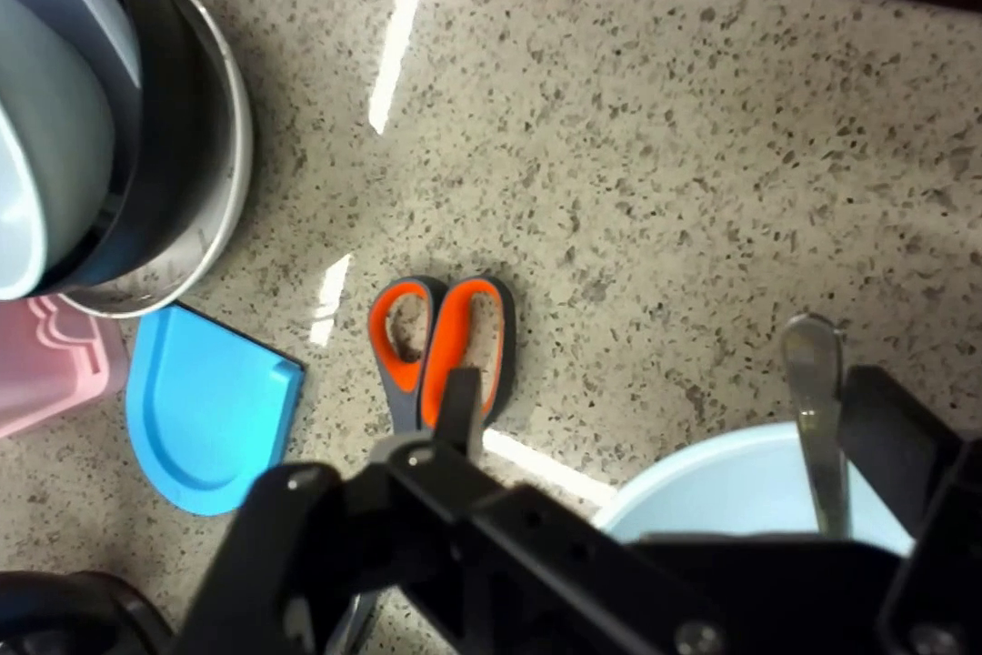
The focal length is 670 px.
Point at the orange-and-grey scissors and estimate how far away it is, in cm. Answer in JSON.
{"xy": [414, 378], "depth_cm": 30.3}
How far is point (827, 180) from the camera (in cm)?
24.6
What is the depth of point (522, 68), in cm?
28.8
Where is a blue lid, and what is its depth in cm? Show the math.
Location: (212, 392)
Edges: (181, 507), (226, 328)
Size in the image = √((226 − 181)² + (507 − 328)²) = 185 px
Physical size ≈ 10.2 cm
Distance from the camera = focal length × physical size ÷ size in the image = 670 × 10.2 ÷ 185 = 36.9 cm
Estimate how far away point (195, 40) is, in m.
0.308
